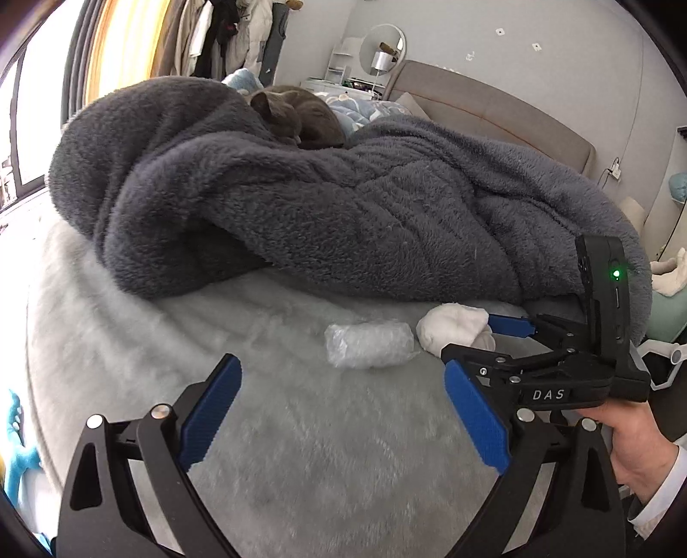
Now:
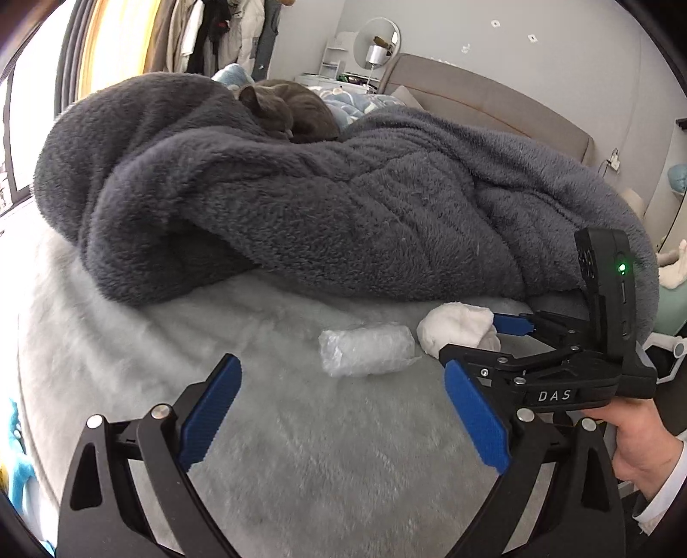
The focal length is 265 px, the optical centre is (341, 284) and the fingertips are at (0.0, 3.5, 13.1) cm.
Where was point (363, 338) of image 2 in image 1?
[367, 332]
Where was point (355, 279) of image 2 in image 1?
[359, 278]
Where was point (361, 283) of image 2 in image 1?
[365, 283]
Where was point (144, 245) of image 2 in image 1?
[163, 240]
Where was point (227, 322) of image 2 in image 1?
[238, 317]
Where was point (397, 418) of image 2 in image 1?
[397, 409]
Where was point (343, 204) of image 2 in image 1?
[349, 209]
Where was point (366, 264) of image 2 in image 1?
[370, 265]
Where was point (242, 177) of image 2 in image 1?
[259, 181]
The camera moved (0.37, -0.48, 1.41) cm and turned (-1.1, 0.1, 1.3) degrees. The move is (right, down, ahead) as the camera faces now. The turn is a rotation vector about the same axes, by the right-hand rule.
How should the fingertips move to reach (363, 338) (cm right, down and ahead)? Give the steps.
In image 1: (367, 332)
Lens distortion: small
Without the rotation = (367, 332) rotated by (1.1, -0.1, -1.3) degrees = (367, 326)
Parallax in y = 326 - 338 = -12 px
Pixels from centre = 326 - 284 = 42 px
Depth = (focal length * move down - pixels from centre * move ahead) / parallax = (265 * (-0.48) - 42 * 1.41) / (-12) = (-127.2 - 59.22) / (-12) = -186.42 / (-12) = 15.5 cm
Right of the camera = (x - centre x) * depth / focal length = (363 - 341) * 15.5 / 265 = 1.3 cm
Down from the camera = (y - centre y) * depth / focal length = (338 - 284) * 15.5 / 265 = 3.2 cm
From the fingertips = (right, down, depth) - fingertips = (1.3, 3.2, 15.5) - (0.0, 3.5, 13.1) = (1.3, -0.3, 2.4) cm
If I closed now, would that point be between the fingertips? no
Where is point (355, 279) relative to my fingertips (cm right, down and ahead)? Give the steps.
In image 1: (359, 278)
Lens distortion: small
Without the rotation = (359, 278) rotated by (1.1, -0.1, -1.3) degrees = (358, 273)
Parallax in y = 273 - 279 = -6 px, too small to triangulate
Estimated depth ≈ 20.0 cm
Right of the camera = (x - centre x) * depth / focal length = (355 - 341) * 20.0 / 265 = 1.1 cm
Down from the camera = (y - centre y) * depth / focal length = (279 - 284) * 20.0 / 265 = -0.4 cm
From the fingertips = (right, down, depth) - fingertips = (1.1, -0.4, 20.0) - (0.0, 3.5, 13.1) = (1.1, -3.9, 6.9) cm
If I closed now, would that point be between the fingertips? no
